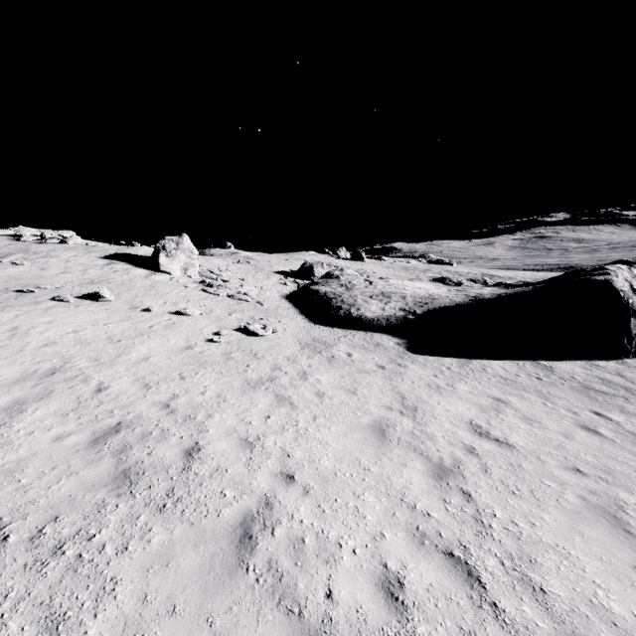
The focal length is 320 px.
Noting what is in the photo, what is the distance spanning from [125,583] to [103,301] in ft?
51.2

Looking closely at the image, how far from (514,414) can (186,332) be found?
12720mm

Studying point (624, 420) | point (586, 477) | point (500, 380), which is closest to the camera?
point (586, 477)

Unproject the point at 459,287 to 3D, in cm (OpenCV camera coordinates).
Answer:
(1444, -309, 3244)

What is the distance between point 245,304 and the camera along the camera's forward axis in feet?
68.5

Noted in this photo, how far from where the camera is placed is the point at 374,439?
7.17 m

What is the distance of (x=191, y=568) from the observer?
152 inches

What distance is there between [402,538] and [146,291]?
19.0 meters

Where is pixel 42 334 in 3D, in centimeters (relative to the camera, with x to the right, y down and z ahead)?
(-995, 59, 1148)

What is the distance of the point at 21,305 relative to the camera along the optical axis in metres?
13.9

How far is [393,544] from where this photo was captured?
4441 mm

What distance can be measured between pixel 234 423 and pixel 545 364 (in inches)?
604

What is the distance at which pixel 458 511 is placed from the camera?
516 cm

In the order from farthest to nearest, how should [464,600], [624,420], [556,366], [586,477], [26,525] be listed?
[556,366] → [624,420] → [586,477] → [26,525] → [464,600]

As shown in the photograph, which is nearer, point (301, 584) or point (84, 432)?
point (301, 584)

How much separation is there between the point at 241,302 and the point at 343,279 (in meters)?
10.1

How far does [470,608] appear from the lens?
11.9ft

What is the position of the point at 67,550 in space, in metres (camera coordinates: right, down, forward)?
(-3.18, 2.94, 4.03)

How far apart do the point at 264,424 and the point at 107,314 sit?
1129 centimetres

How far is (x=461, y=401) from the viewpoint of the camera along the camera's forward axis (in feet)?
32.5

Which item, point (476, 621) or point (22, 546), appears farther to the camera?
point (22, 546)

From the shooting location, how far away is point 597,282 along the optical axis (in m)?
16.9

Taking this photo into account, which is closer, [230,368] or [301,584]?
[301,584]
